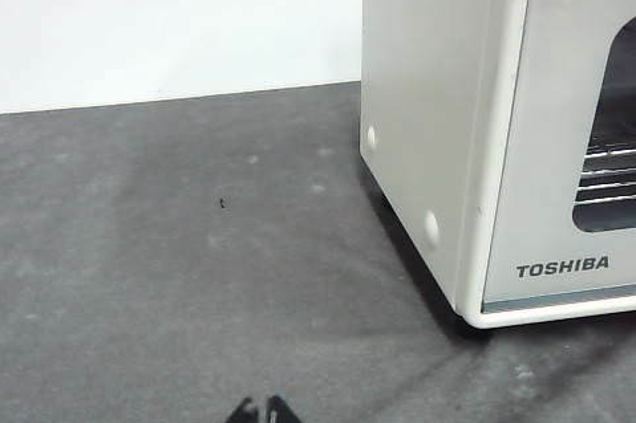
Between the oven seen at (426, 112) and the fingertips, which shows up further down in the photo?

the fingertips

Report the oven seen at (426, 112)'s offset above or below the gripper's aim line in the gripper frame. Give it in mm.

up: 42

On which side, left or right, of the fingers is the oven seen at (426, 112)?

right

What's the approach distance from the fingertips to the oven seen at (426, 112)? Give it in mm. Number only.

180

